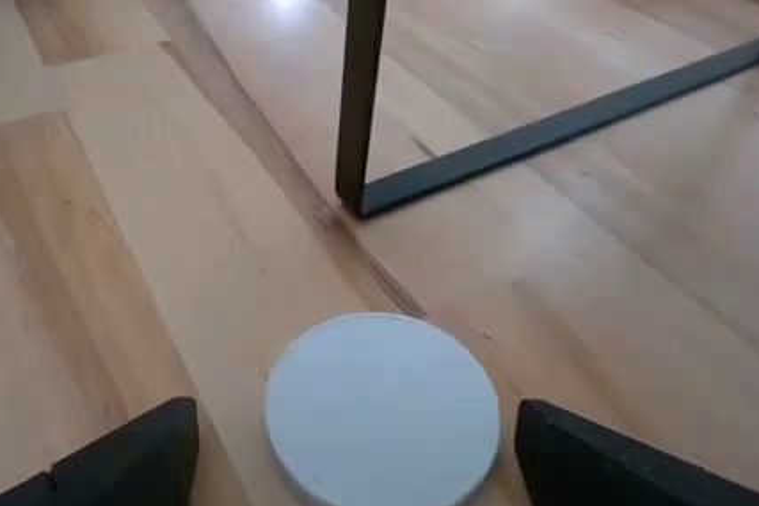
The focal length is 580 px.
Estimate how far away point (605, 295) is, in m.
0.138
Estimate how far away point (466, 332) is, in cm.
13.0
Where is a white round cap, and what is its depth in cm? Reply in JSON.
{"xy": [381, 400], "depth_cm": 11.5}
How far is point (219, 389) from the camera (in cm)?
12.0
